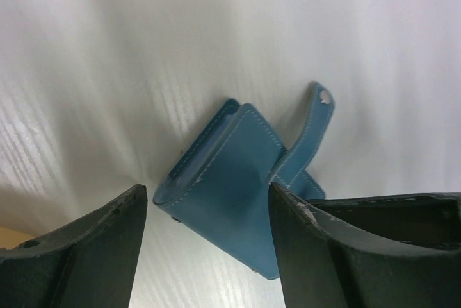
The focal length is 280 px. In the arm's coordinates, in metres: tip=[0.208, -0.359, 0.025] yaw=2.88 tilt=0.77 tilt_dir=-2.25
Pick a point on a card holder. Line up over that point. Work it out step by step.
Card holder: pixel (212, 192)
Going straight down, the gripper lands at: (206, 189)
Error right in the picture: about 0.002 m
Error up in the picture: about -0.001 m
Picture right, in the arm's axes = (cos(yaw), sin(yaw)) = (cos(2.88), sin(2.88)) = (-0.966, 0.259)
Picture up, in the arm's axes = (-sin(yaw), cos(yaw)) = (-0.259, -0.966)
Move = error right * picture right + error up * picture up = 0.002 * (-0.966, 0.259) + (-0.001) * (-0.259, -0.966) = (-0.002, 0.001) m
Target = tip + move = (0.208, -0.359) + (-0.002, 0.001) = (0.206, -0.358) m
Length of the move = sqrt((-0.002)^2 + 0.001^2) = 0.002 m
Already lined up (within 0.02 m)? 0.002 < 0.02, so yes
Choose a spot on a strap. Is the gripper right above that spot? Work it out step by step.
Strap: pixel (294, 160)
Going straight down, the gripper lands at: (206, 189)
Error right in the picture: about 0.055 m
Error up in the picture: about 0.012 m
Picture right, in the arm's axes = (cos(yaw), sin(yaw)) = (cos(2.88), sin(2.88)) = (-0.966, 0.259)
Picture up, in the arm's axes = (-sin(yaw), cos(yaw)) = (-0.259, -0.966)
Move = error right * picture right + error up * picture up = 0.055 * (-0.966, 0.259) + 0.012 * (-0.259, -0.966) = (-0.056, 0.003) m
Target = tip + move = (0.208, -0.359) + (-0.056, 0.003) = (0.152, -0.356) m
Length of the move = sqrt((-0.056)^2 + 0.003^2) = 0.056 m
Lined up (within 0.02 m)? 0.056 >= 0.02, so no
